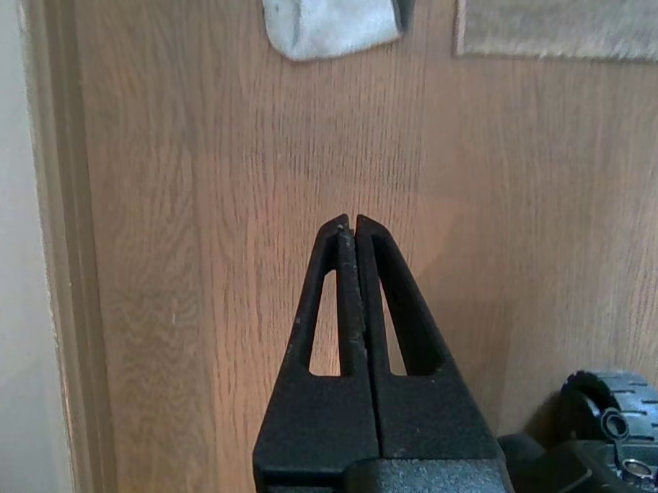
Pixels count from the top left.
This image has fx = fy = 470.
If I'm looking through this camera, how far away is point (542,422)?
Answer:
Approximately 0.603 m
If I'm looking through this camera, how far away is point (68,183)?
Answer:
Approximately 0.474 m
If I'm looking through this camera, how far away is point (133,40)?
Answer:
Approximately 0.488 m
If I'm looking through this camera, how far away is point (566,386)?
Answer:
Approximately 0.577 m
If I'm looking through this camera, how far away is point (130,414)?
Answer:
Approximately 0.580 m
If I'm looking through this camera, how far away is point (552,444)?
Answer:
Approximately 0.606 m
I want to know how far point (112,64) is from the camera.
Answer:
Approximately 0.492 m
